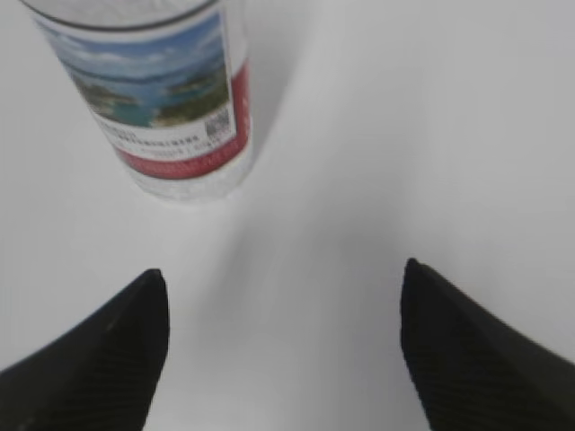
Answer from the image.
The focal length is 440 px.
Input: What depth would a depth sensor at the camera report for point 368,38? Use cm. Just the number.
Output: 26.6
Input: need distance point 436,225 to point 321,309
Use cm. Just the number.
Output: 7.1
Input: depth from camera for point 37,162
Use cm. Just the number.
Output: 22.4
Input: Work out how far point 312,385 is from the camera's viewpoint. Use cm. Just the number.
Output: 18.8
